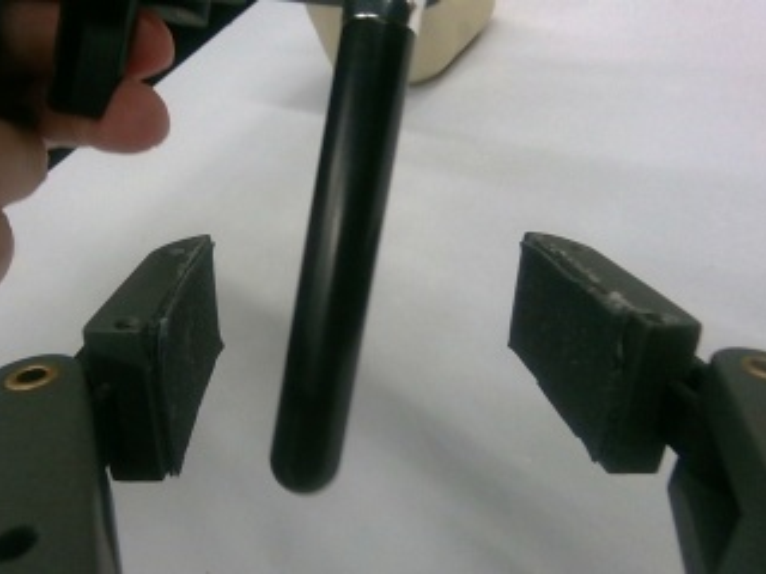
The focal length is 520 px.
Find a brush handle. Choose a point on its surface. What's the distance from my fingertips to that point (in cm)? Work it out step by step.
Where the fingertips would meet: at (370, 317), depth ≈ 11.2 cm
Brush handle: at (338, 261), depth ≈ 7.8 cm
Ahead = object depth − fingertip depth = 7.8 − 11.2 = -3.4 cm
Right of the fingertips ≈ -0.7 cm
Down from the fingertips ≈ -1.0 cm
Straight-line distance = √(ahead² + right² + down²) = √((-3.4)² + (-0.7)² + (-1.0)²) = 3.6 cm
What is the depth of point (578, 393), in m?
0.084
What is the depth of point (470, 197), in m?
0.218
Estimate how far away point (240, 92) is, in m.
0.379
